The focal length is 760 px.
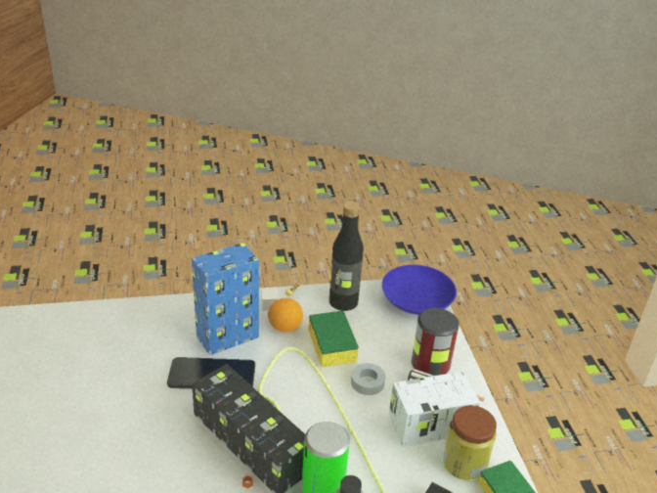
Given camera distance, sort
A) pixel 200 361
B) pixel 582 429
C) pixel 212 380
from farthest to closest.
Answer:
pixel 582 429 > pixel 200 361 > pixel 212 380

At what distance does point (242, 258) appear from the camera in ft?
4.360

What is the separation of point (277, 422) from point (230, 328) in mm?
258

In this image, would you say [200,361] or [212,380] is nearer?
[212,380]

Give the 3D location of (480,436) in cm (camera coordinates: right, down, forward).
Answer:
(22.9, 28.7, 113.6)

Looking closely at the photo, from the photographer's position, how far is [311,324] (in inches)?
56.28

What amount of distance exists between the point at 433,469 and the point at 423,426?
67 mm

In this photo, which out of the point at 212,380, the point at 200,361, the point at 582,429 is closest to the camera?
the point at 212,380

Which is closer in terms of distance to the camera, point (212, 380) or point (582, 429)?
point (212, 380)

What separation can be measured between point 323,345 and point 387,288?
239 millimetres

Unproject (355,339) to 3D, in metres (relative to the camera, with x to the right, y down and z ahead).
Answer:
(0.049, 0.171, 1.390)

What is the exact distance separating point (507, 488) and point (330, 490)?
273mm

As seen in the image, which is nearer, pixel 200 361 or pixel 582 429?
pixel 200 361

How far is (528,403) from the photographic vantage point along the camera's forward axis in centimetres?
250.4

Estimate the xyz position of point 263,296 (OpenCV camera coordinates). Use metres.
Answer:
(-0.127, 0.098, 1.489)

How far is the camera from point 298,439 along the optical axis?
45.36 inches

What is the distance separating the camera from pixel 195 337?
1429 millimetres

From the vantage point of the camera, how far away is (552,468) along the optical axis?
229.3 centimetres

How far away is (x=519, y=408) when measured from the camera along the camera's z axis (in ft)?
8.152

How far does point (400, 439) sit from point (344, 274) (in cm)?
35.0

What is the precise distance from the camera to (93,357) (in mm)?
1375

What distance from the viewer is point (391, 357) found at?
4.633 feet

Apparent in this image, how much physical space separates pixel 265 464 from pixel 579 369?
180.0 cm
